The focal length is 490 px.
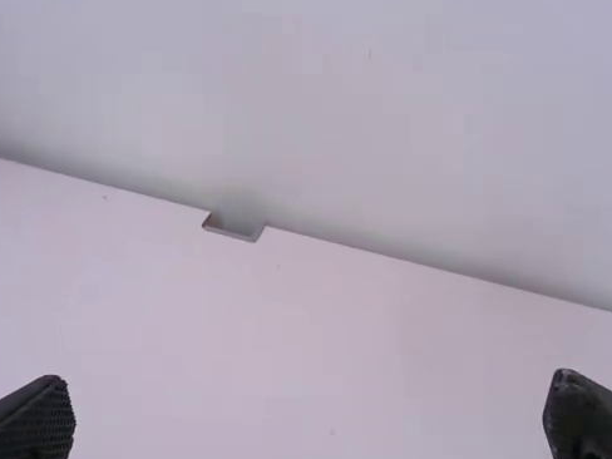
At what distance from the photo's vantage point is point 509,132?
16.91 inches

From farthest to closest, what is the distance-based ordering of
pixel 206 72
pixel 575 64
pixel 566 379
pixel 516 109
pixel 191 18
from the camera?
pixel 206 72 > pixel 191 18 > pixel 516 109 > pixel 575 64 > pixel 566 379

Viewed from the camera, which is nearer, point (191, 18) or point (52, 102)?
point (191, 18)

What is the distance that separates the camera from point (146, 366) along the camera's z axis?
1.300 ft

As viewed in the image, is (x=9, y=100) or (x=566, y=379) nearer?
(x=566, y=379)

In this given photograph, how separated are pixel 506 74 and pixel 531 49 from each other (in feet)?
0.086

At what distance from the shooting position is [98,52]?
1.650ft

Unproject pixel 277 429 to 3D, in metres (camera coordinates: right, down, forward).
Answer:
(-0.021, 0.147, 0.365)

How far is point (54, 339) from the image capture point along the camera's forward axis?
0.410 m

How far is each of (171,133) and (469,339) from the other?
372mm

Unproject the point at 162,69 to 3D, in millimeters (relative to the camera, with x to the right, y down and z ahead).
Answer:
(-145, -162, 493)

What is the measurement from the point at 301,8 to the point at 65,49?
26.8 cm

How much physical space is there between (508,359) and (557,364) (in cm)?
4.3

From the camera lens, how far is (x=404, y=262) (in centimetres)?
51.5

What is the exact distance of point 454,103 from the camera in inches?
16.86

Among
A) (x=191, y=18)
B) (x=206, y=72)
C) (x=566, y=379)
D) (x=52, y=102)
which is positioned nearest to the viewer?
(x=566, y=379)

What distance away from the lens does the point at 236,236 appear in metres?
0.526

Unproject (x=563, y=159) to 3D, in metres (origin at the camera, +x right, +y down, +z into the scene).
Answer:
(0.227, -0.061, 0.430)

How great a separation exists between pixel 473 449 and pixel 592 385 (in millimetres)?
320

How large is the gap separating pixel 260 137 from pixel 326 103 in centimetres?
8.3

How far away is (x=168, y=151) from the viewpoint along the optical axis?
55.5 centimetres

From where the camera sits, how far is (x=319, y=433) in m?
0.364
